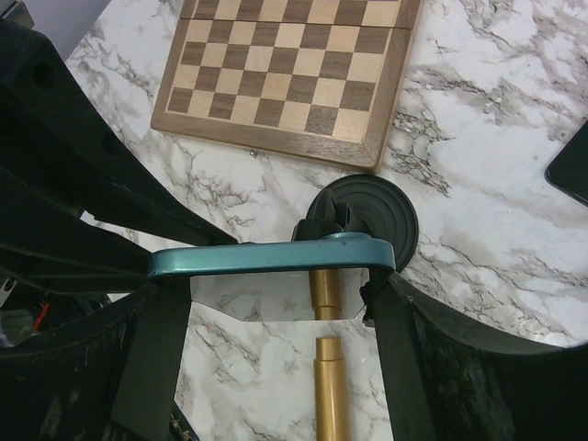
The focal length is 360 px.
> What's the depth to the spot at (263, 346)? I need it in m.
0.390 m
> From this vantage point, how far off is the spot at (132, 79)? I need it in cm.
50.0 cm
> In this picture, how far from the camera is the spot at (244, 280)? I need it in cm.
10.8 cm
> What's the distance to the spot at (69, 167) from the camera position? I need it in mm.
122 mm
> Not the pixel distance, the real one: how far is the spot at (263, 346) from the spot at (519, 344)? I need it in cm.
35.2 cm
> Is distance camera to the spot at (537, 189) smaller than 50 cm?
yes
